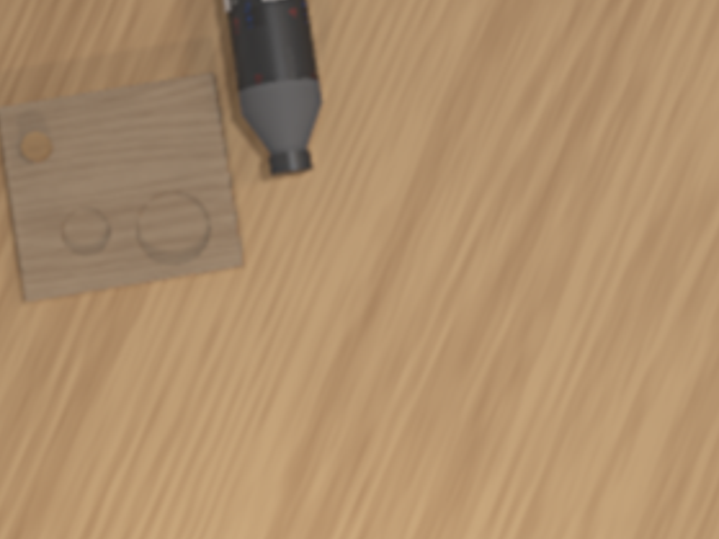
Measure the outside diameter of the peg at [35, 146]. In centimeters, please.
about 2cm
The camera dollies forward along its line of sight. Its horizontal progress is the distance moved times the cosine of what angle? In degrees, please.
about 88°
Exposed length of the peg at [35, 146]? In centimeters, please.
about 1cm
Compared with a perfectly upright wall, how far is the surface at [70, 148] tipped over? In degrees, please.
about 90°
